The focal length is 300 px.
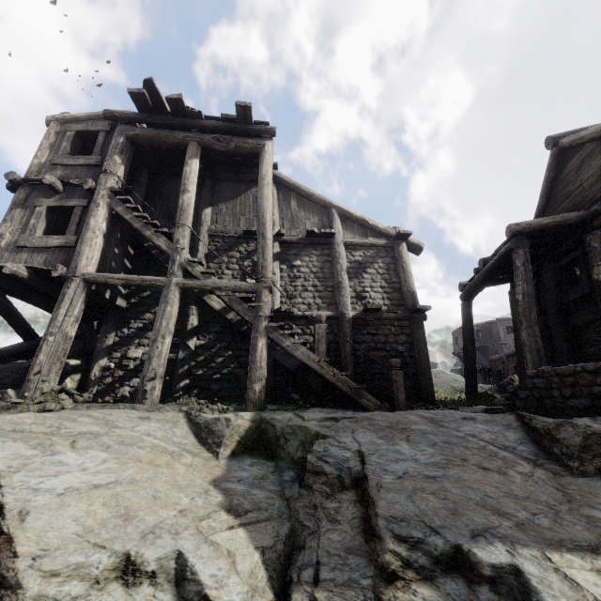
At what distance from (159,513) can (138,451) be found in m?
1.10

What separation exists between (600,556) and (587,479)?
114cm

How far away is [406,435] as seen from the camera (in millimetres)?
4609

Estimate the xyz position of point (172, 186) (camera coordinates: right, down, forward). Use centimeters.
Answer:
(-484, -431, 1135)

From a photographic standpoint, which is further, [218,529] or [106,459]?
[106,459]

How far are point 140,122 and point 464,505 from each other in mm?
12009

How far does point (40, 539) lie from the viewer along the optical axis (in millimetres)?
2551

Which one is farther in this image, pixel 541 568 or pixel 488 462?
pixel 488 462

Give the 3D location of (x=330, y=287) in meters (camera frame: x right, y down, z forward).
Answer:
(1.03, -0.44, 10.46)

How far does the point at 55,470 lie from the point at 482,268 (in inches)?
495

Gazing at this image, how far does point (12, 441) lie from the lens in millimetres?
3422

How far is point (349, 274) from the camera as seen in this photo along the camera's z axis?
10711 mm

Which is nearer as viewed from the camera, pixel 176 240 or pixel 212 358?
pixel 176 240

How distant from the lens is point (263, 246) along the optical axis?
8273mm

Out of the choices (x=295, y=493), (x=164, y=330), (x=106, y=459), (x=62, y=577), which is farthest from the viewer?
(x=164, y=330)

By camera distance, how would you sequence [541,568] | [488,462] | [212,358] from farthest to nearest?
[212,358], [488,462], [541,568]

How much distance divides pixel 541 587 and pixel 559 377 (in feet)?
12.2

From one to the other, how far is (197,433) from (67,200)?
25.3 feet

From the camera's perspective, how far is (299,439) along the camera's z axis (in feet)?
16.3

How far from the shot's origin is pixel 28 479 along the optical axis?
3.04m

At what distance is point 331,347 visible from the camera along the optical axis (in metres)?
9.66

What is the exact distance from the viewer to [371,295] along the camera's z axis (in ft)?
34.4

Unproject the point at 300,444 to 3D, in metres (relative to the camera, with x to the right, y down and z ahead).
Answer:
(-0.01, 2.36, 4.91)
